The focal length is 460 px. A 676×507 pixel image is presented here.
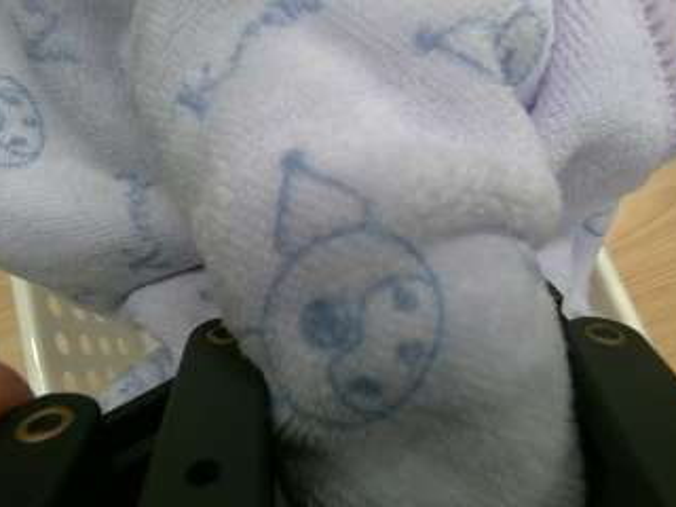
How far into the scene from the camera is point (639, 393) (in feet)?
0.20

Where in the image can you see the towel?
[358,317]

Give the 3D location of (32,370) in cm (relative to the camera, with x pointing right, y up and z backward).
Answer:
(-10.6, -4.1, -15.7)

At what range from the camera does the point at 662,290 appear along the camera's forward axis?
25.2 cm

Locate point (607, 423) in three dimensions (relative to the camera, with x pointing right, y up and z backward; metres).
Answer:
(0.036, -0.023, -0.060)

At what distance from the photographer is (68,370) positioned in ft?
0.56

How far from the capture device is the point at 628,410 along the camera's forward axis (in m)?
0.06

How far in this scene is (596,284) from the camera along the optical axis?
0.566ft

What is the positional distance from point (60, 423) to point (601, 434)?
0.08 m

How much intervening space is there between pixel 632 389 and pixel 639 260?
231 millimetres

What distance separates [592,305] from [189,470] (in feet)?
0.56

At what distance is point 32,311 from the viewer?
0.536 ft

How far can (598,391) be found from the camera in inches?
2.53

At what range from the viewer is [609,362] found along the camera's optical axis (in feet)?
0.23

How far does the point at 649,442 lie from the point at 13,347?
0.28 metres
